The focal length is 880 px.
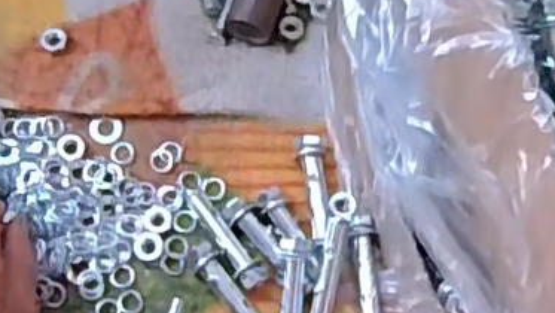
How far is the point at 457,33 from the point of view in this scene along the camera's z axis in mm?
288

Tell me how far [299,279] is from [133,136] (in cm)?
11.1

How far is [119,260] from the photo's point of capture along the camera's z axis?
415 millimetres

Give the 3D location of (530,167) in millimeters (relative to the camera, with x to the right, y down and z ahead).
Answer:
(79, 3, 285)

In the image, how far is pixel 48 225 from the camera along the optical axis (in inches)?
16.19

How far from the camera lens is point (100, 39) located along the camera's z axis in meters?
0.455

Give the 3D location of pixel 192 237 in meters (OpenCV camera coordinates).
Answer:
(-0.041, 0.039, 0.423)

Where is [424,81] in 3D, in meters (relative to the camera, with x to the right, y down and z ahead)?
(0.047, -0.024, 0.291)

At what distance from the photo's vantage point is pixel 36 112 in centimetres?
43.7

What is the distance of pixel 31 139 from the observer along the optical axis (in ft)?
1.423

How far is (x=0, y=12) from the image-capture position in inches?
18.10

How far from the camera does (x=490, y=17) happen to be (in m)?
0.290

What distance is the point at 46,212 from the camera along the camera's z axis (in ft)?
1.360

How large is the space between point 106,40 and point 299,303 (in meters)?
0.169
